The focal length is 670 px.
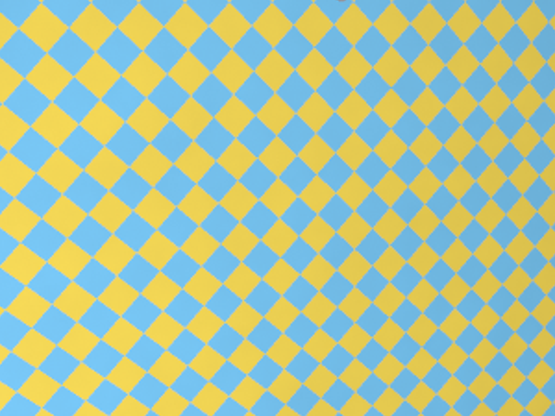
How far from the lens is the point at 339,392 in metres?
0.367

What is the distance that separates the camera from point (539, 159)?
1.250ft

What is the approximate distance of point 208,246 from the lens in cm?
33.1

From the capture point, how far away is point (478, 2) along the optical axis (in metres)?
0.353

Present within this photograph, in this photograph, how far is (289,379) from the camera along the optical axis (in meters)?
0.357

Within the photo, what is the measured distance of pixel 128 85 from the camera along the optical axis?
1.008 feet

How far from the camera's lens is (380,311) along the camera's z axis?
366mm
